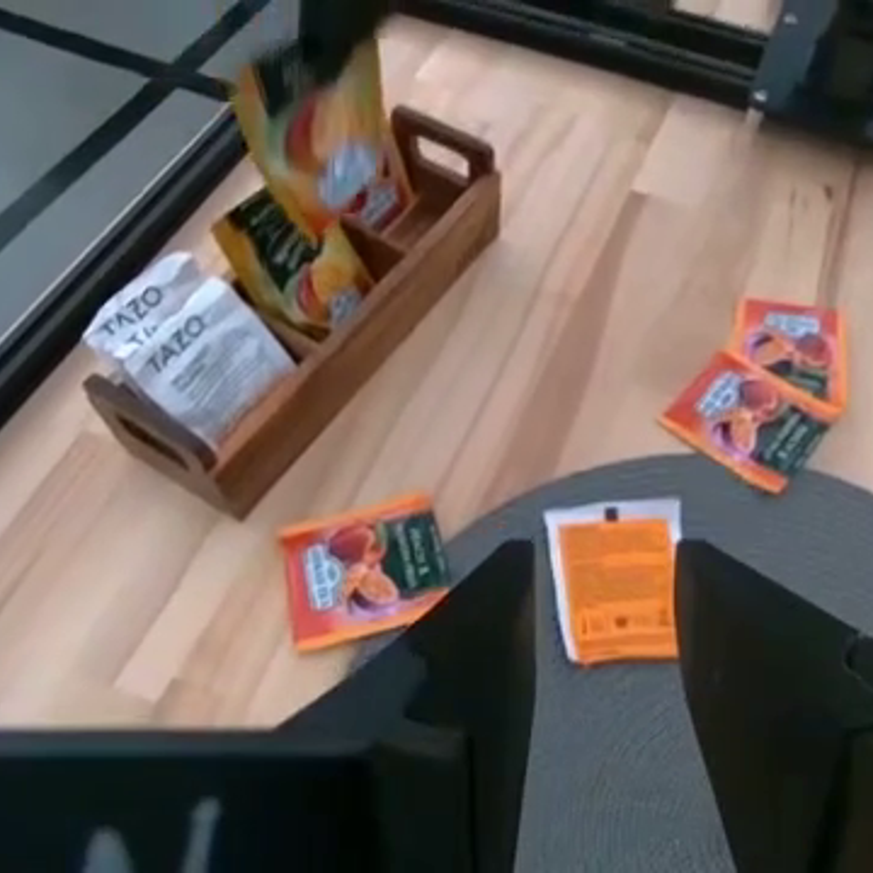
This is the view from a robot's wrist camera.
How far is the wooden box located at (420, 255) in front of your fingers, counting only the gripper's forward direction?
About 338 mm along the axis.
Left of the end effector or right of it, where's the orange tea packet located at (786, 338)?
For the orange tea packet located at (786, 338), it's right.
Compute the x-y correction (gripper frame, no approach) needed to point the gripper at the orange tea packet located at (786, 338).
The sideways and vertical offset from the gripper's axis to the orange tea packet located at (786, 338) is 136 mm right and 45 mm down.
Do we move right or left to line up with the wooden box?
That's left.
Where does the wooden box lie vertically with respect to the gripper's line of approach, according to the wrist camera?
The wooden box is 6 mm up.
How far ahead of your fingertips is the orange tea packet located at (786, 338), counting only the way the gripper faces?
362 mm from the fingertips.
